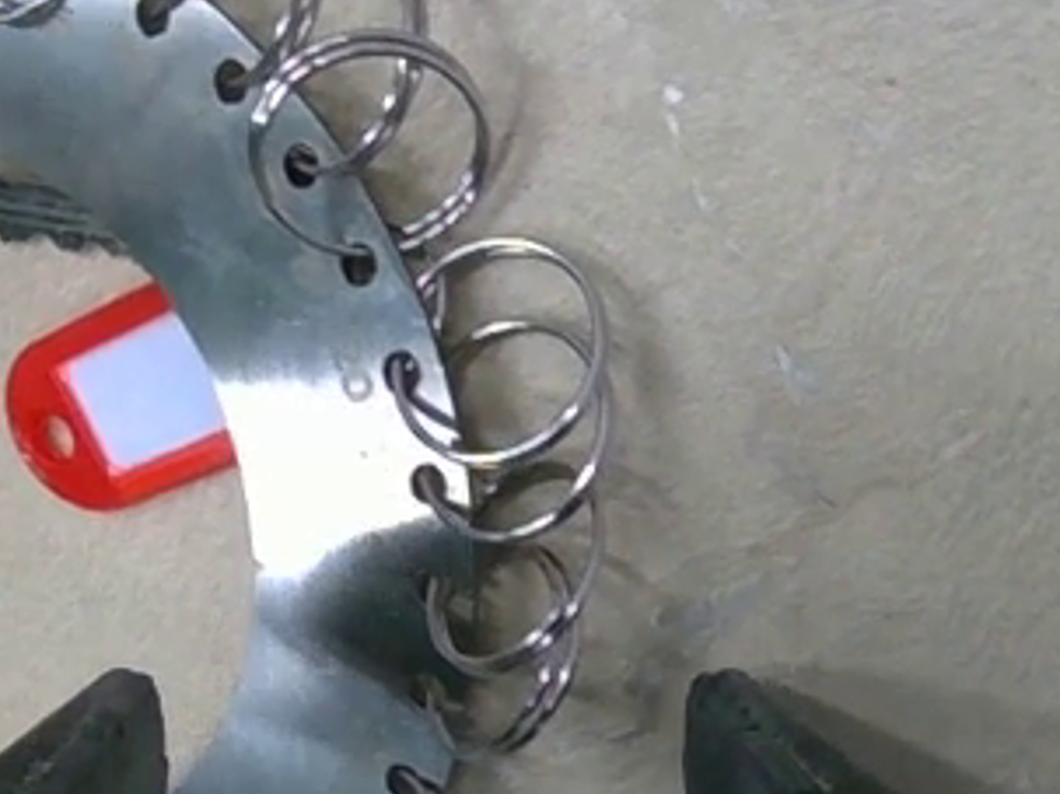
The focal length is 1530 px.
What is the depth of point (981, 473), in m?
0.13
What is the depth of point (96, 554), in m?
0.18
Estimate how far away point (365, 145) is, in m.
0.15
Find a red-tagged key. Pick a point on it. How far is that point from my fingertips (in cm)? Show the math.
Where the fingertips would meet: pixel (424, 701), depth ~ 15.0 cm
Red-tagged key: pixel (117, 400), depth ~ 17.2 cm
Ahead = object depth - fingertip depth = 17.2 - 15.0 = 2.2 cm
Right of the fingertips ~ -3.5 cm
Down from the fingertips ~ -3.2 cm
Straight-line distance = sqrt(ahead**2 + right**2 + down**2) = sqrt(2.2**2 + (-3.5)**2 + (-3.2)**2) = 5.2 cm
